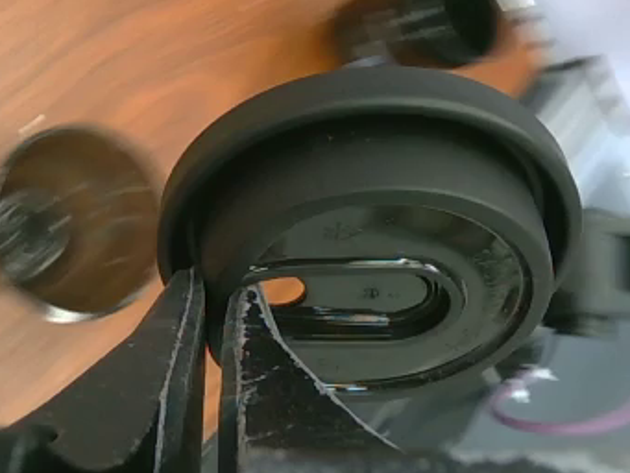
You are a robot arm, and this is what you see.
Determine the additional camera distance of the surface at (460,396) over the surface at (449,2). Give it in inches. 3.8 inches.
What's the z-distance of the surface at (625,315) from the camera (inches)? 19.8 inches.
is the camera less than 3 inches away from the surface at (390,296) No.
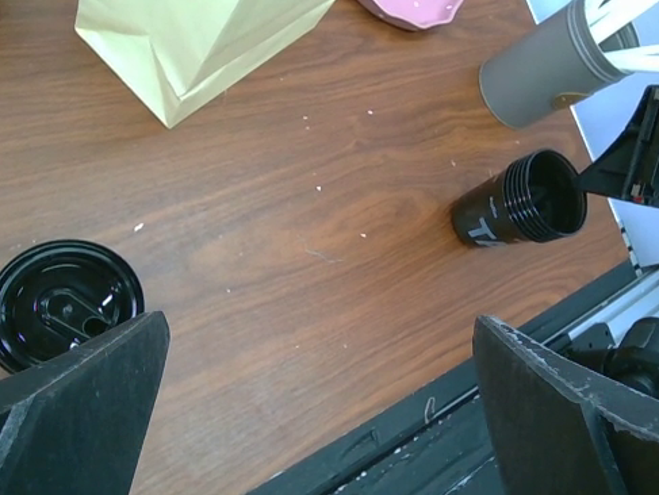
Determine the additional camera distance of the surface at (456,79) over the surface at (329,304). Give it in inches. 6.2 inches.
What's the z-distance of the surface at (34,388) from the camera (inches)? 3.6 inches.
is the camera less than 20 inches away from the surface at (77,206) Yes.
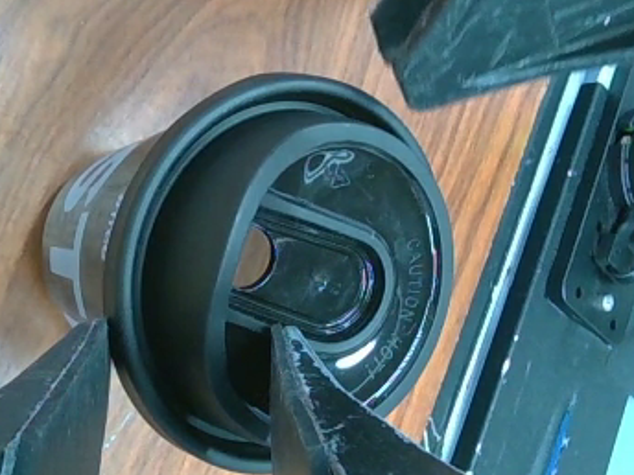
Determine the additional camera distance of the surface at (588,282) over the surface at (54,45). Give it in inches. 7.5 inches.
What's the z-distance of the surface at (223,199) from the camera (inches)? 5.2 inches.
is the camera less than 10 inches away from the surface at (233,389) Yes.
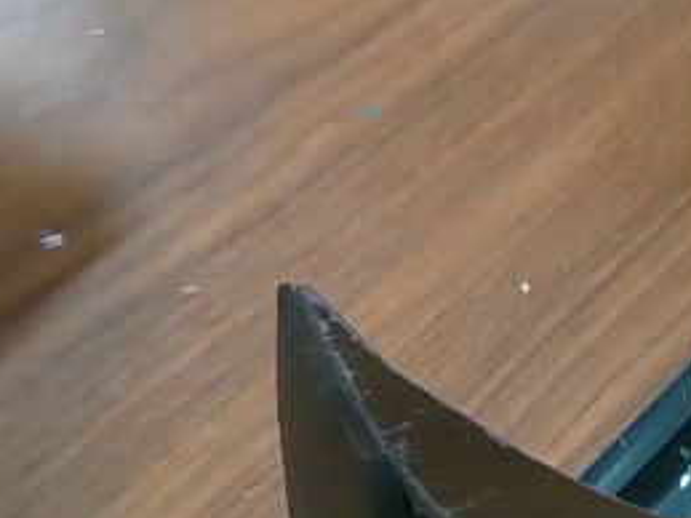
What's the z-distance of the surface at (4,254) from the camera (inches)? 6.2 inches.
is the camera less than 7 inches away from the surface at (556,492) Yes.
